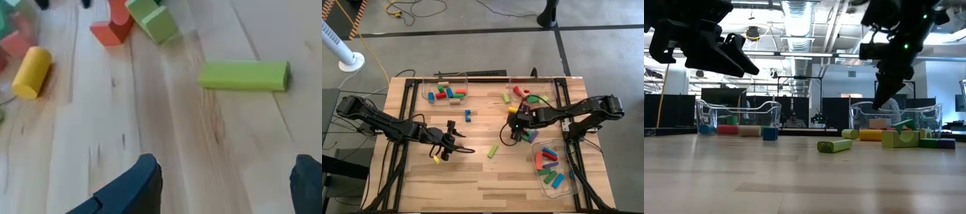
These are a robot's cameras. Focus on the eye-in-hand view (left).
<question>Tell me how long the green bar seen at (243, 76) is, end to end.</question>
<answer>7.8 centimeters.</answer>
<question>How far away from the viewer does the green bar seen at (243, 76) sit?</question>
<answer>26.8 centimeters.</answer>
<question>Looking at the picture, what's the actual width of the green bar seen at (243, 76)?</question>
<answer>2.6 centimeters.</answer>
